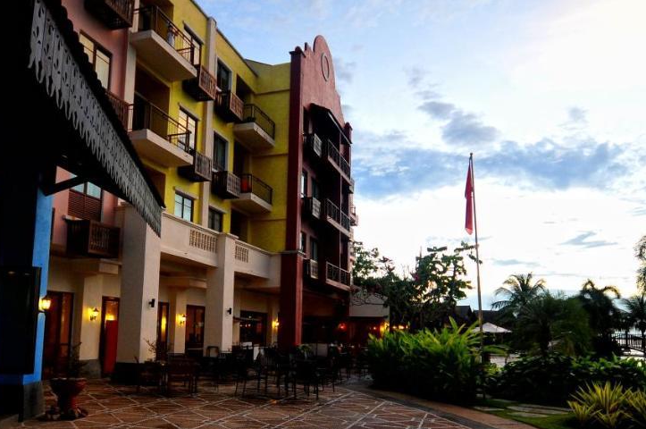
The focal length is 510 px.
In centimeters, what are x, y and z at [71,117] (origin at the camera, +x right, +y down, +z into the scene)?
(-204, -77, 413)

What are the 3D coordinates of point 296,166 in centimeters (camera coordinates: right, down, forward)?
(-124, -206, 2294)

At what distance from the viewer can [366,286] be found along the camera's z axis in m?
30.7

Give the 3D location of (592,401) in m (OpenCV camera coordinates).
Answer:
(5.08, 3.55, 9.46)

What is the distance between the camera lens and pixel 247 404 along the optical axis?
36.2 ft

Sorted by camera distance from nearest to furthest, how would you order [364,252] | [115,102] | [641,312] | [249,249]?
[115,102] → [249,249] → [364,252] → [641,312]

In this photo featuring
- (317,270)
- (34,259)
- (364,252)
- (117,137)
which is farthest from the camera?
(364,252)

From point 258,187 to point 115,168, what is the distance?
16629 mm

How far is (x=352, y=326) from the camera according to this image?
3329 cm

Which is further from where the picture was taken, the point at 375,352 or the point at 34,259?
the point at 375,352

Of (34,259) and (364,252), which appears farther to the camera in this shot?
(364,252)

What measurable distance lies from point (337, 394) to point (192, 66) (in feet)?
40.2

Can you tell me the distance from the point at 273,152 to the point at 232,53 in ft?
15.2

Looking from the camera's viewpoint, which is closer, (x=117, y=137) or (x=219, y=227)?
(x=117, y=137)

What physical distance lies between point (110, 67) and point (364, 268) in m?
20.3

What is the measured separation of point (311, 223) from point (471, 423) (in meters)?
17.4

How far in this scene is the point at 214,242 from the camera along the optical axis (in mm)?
17816

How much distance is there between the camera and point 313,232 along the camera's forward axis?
2664 cm

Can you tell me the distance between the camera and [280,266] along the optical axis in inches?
861

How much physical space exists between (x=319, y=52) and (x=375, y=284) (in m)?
13.2

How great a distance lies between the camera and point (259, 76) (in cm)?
2484

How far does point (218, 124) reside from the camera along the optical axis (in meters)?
21.2

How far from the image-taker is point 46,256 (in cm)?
874
